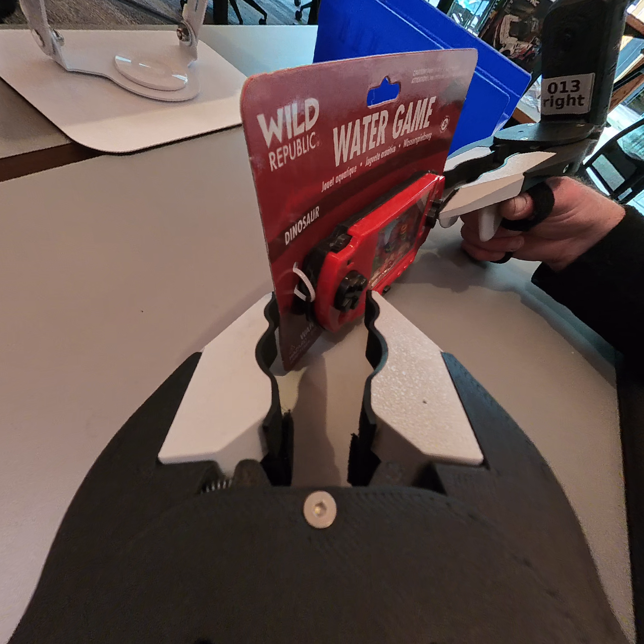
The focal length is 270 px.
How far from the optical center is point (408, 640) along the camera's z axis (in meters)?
0.036

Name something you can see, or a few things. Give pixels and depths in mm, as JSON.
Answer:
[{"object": "mat", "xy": [115, 115], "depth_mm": 231}, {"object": "bin", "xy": [400, 35], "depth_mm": 328}, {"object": "carded toy", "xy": [352, 195], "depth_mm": 140}, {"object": "stand", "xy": [139, 69], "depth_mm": 259}, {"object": "table", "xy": [139, 261], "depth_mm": 182}]

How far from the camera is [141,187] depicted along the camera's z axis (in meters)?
0.210

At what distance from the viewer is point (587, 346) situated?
31.2 cm

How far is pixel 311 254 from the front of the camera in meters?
0.130

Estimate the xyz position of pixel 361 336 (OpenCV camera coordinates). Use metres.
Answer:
(0.031, 0.012, 0.213)

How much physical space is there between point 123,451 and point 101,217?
0.194 meters

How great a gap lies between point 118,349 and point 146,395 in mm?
32

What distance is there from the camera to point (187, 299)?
18.0 centimetres

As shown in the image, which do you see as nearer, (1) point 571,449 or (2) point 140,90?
(1) point 571,449

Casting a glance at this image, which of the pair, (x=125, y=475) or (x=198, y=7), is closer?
(x=125, y=475)

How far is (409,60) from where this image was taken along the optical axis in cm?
12.5

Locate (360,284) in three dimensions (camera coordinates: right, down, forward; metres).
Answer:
(0.020, -0.019, 0.139)

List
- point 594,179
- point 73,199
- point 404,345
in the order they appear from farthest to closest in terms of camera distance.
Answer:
point 594,179
point 73,199
point 404,345

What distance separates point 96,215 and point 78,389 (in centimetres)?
12.2

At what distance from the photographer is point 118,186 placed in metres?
0.204

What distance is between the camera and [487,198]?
202 mm

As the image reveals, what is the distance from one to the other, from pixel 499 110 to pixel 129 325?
443 mm
